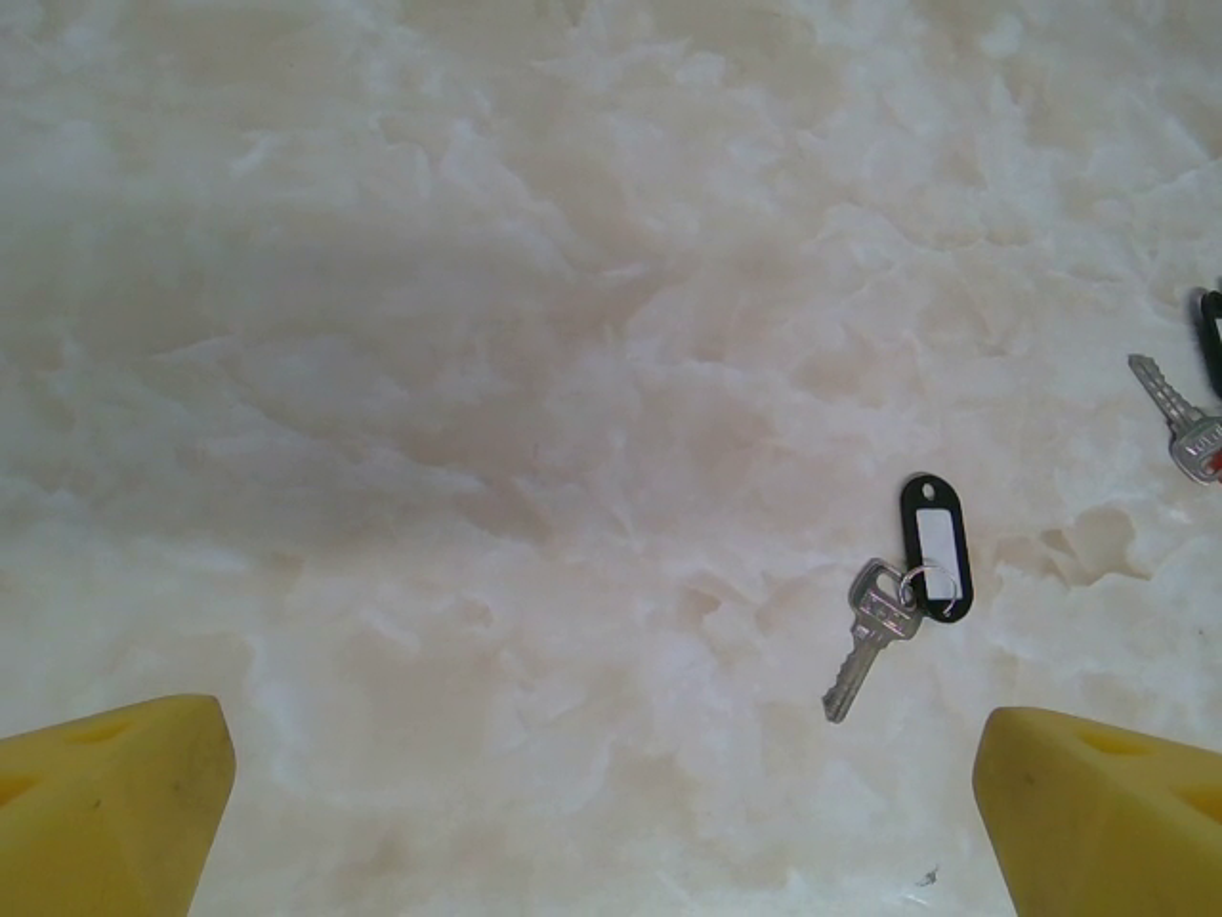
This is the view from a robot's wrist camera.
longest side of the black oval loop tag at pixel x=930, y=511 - 4.9 centimetres
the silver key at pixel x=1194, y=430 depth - 28.1 centimetres
